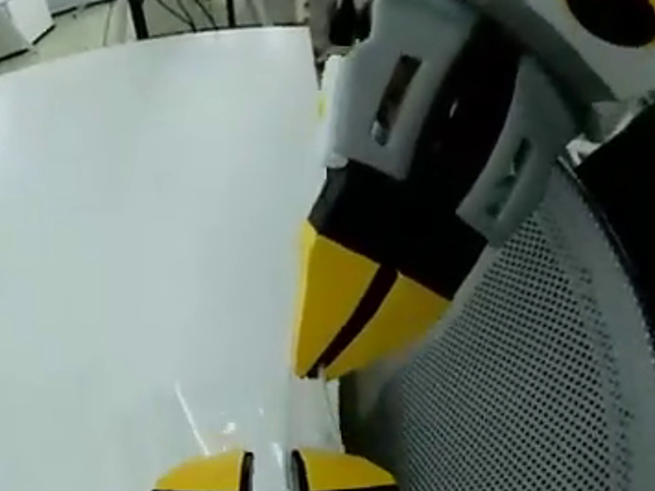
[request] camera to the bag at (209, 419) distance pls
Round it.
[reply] 0.24 metres
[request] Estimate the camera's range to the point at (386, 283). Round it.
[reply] 0.12 metres
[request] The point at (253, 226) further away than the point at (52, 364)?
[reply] yes
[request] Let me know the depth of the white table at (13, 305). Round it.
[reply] 0.27 metres
